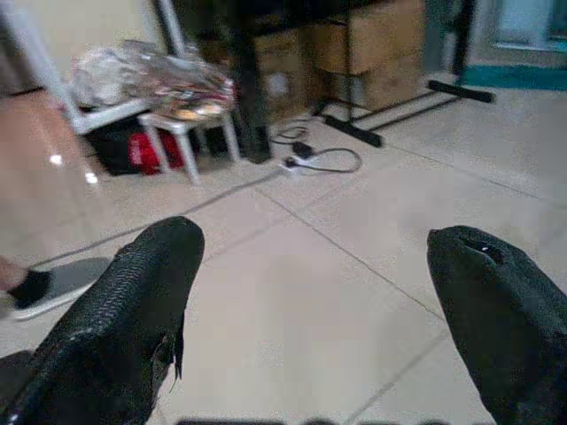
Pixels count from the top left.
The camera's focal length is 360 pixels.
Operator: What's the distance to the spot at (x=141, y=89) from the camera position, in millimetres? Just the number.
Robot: 1231
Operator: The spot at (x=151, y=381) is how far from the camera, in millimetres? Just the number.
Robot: 68
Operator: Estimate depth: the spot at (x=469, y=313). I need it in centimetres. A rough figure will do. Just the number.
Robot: 8
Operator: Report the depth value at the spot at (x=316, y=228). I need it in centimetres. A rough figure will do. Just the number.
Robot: 105
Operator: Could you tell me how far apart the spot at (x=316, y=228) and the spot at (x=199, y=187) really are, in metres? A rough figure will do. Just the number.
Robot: 0.51
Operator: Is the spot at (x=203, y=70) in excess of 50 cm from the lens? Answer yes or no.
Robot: yes
